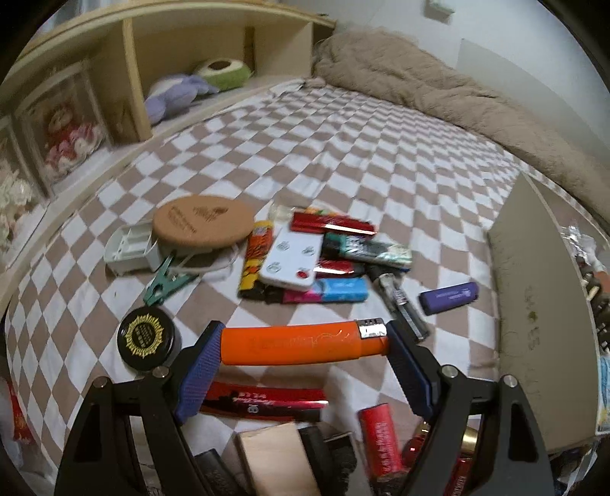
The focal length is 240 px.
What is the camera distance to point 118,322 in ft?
0.467

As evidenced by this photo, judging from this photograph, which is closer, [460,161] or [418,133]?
[460,161]

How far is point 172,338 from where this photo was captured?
5.19 inches

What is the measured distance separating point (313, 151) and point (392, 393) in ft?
1.090

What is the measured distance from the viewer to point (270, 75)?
0.721 m

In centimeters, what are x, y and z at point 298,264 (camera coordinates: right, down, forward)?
(-0.3, 0.2, 17.9)

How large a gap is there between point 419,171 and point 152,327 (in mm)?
418

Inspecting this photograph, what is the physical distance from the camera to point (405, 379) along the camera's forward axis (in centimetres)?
8.1

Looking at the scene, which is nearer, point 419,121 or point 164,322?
point 164,322

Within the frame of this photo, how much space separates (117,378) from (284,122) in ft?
1.538

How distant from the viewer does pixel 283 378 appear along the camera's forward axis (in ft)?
0.464

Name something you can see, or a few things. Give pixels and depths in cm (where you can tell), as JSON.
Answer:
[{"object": "black round tin", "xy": [146, 337], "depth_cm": 12.7}, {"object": "folded beige blanket", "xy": [438, 91], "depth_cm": 56.0}, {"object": "cork coaster", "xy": [203, 223], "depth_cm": 18.4}, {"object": "beige shoebox lid", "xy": [541, 316]}, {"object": "purple lighter", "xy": [450, 295], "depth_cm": 18.6}, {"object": "white remote", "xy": [291, 257], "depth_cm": 18.3}]

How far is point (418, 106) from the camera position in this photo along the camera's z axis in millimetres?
614

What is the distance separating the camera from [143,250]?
17.0cm

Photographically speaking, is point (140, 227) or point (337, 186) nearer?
point (140, 227)

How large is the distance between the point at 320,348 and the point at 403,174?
327 mm

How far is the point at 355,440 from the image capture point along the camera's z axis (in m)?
0.116

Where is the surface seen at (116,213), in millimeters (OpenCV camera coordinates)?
(-230, -60, 218)
